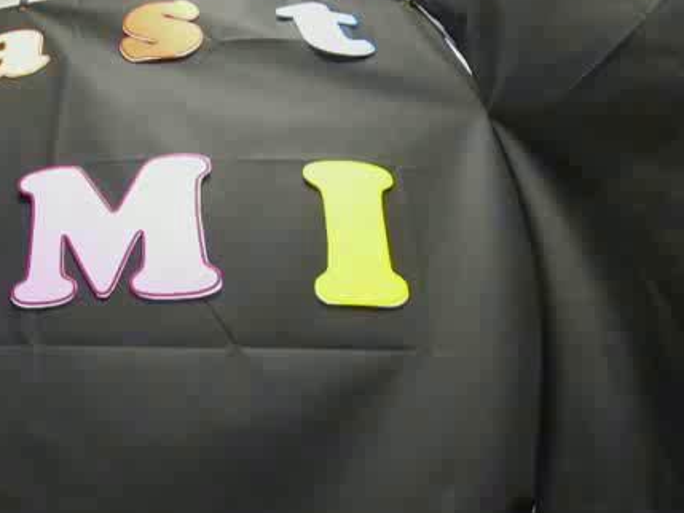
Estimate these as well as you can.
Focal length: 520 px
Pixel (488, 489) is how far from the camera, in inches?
31.3 in

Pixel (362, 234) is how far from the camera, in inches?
38.0 in

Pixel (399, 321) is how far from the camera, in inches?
35.3 in

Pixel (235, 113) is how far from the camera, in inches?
41.9 in

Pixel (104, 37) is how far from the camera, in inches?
45.7 in

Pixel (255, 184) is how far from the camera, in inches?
38.3 in

